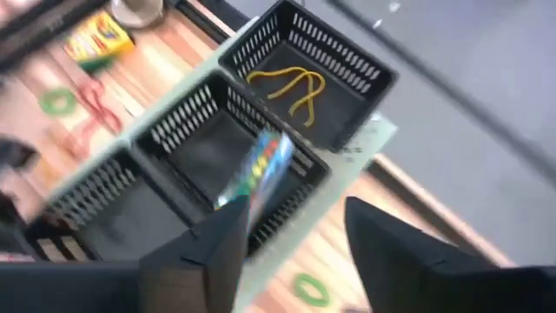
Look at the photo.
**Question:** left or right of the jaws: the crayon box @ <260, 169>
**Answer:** Left

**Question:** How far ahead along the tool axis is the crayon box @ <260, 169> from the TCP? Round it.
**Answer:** Approx. 0.09 m

